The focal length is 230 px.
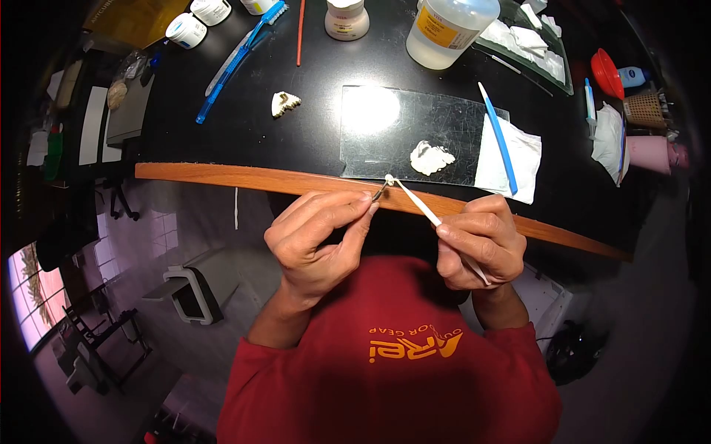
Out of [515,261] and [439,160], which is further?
[439,160]

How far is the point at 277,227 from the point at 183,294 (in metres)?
1.81

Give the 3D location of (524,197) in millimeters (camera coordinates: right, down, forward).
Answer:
(216, -41, 227)

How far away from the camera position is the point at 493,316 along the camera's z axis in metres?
0.28

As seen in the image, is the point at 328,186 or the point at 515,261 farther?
the point at 328,186

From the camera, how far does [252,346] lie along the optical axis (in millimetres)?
302

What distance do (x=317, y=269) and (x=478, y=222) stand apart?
0.15 metres

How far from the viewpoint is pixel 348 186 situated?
233mm

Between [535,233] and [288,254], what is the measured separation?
0.31 metres

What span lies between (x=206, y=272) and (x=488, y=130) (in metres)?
1.30

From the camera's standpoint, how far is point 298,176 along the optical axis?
0.755ft

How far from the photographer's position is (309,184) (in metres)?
0.23

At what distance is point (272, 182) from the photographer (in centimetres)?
23.1

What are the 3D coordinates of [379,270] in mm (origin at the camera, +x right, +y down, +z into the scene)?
(45, 70, 387)

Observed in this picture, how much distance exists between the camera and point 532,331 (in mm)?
283

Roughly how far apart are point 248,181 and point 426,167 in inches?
7.60

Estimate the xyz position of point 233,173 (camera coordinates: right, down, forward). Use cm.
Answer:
(-13.7, -6.4, 22.8)

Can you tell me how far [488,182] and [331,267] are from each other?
199 millimetres

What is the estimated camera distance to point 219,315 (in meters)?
0.86

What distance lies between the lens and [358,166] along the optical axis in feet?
0.74
